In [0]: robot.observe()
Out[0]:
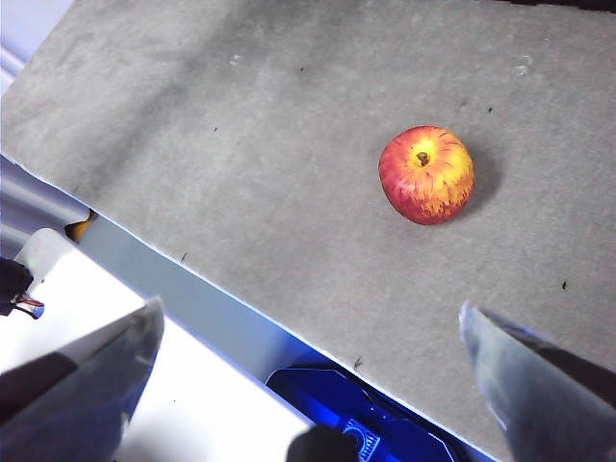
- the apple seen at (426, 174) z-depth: 0.314 m
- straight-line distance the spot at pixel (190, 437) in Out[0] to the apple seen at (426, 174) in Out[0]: 0.295 m
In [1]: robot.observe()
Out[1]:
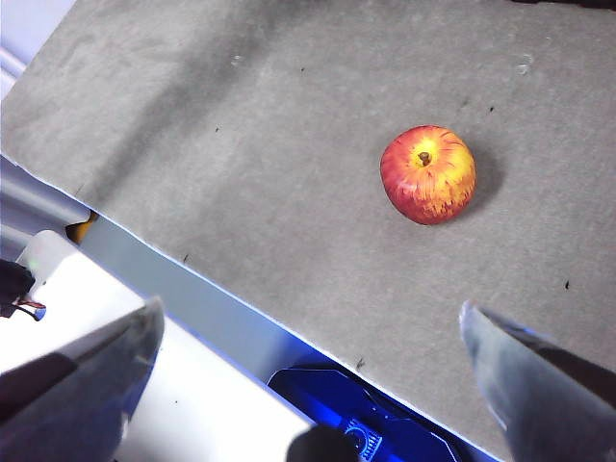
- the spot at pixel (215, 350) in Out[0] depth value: 0.406 m
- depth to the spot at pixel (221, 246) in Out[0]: 0.443 m
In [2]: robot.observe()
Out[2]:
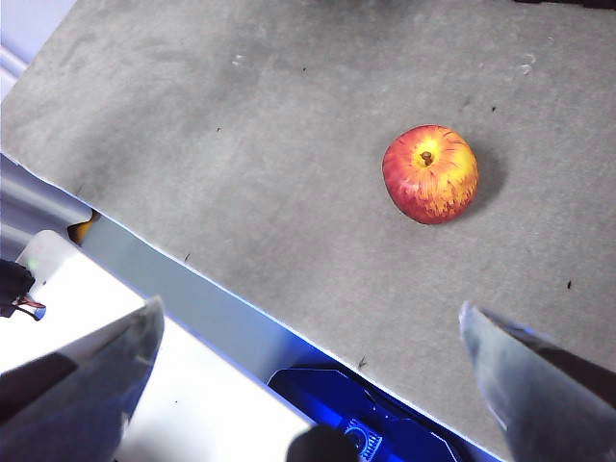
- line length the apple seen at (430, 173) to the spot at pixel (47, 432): 0.278 m
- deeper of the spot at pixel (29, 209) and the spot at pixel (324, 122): the spot at pixel (29, 209)
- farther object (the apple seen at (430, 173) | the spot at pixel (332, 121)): the spot at pixel (332, 121)
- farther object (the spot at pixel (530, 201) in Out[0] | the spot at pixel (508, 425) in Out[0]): the spot at pixel (530, 201) in Out[0]
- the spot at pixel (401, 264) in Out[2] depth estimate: 0.364 m
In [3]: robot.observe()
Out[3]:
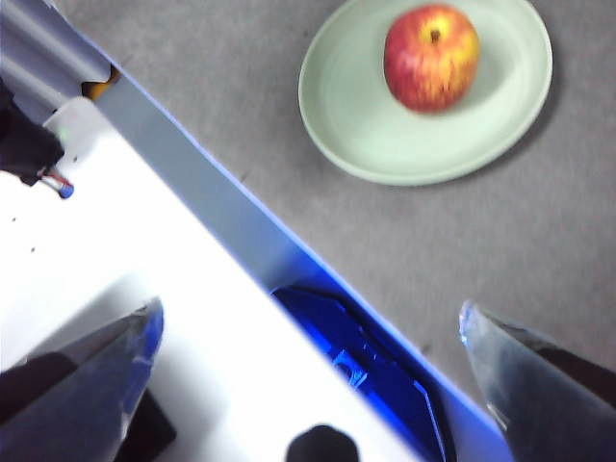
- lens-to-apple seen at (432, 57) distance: 0.305 m
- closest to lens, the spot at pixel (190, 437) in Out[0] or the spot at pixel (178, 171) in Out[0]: the spot at pixel (190, 437) in Out[0]
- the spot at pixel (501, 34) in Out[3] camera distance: 0.359 m
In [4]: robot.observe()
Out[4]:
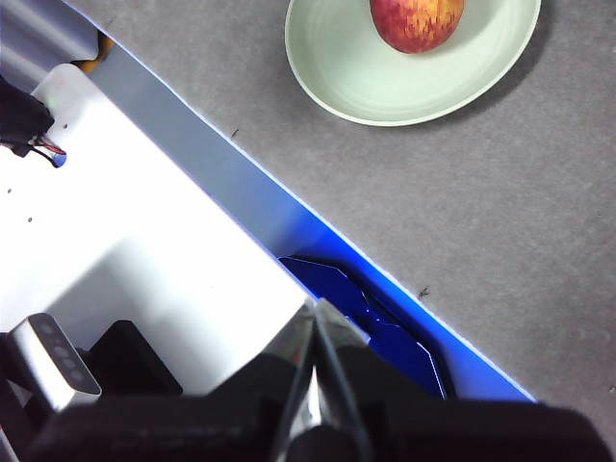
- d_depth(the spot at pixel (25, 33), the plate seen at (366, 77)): 0.977 m
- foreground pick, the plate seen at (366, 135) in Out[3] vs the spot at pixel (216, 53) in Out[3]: the plate seen at (366, 135) in Out[3]
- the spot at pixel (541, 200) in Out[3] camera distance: 0.319 m
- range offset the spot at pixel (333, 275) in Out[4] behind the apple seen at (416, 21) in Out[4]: 0.728 m
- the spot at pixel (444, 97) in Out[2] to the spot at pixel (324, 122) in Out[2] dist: 0.121 m
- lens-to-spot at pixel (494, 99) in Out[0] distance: 0.386 m
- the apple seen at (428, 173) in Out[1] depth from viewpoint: 0.312 m
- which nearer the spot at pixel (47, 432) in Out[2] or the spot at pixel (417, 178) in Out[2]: the spot at pixel (47, 432) in Out[2]
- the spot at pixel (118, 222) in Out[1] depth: 0.514 m
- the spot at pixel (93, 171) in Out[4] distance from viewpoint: 0.437 m
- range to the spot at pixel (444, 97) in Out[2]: 0.407 m
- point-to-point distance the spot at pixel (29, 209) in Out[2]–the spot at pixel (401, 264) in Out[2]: 1.570 m
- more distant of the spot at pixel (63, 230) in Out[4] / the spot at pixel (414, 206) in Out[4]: the spot at pixel (63, 230) in Out[4]
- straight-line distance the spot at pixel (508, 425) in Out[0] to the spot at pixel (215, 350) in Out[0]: 0.335 m
